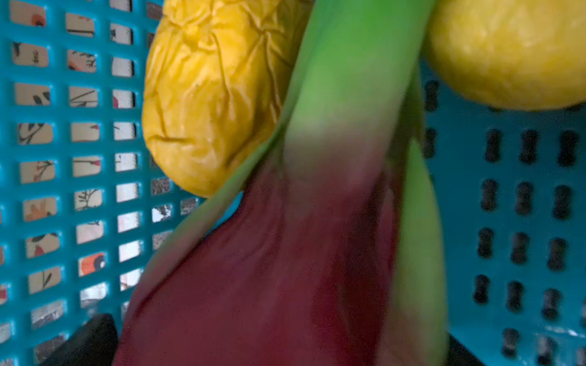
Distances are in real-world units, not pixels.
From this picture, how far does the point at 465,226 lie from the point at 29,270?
0.455 ft

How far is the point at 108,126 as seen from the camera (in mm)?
98

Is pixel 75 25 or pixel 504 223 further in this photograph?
pixel 504 223

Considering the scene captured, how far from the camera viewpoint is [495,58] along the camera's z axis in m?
0.066

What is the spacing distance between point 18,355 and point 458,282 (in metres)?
0.141

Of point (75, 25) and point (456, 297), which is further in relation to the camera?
point (456, 297)

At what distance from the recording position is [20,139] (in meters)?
0.078

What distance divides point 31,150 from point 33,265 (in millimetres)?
32

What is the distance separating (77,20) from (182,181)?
2.32 inches

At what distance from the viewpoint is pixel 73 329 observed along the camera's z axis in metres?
0.098

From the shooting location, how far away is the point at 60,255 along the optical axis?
0.299 ft

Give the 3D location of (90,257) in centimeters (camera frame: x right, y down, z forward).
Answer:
(-7.2, 2.4, 10.2)

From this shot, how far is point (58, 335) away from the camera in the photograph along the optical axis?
95 millimetres

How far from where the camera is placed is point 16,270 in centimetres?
8.2

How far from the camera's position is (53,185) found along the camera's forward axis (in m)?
0.087

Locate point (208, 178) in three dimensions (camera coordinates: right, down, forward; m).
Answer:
(-0.026, -0.002, 0.092)

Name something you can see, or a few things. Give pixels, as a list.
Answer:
- pink dragon fruit (273, 284)
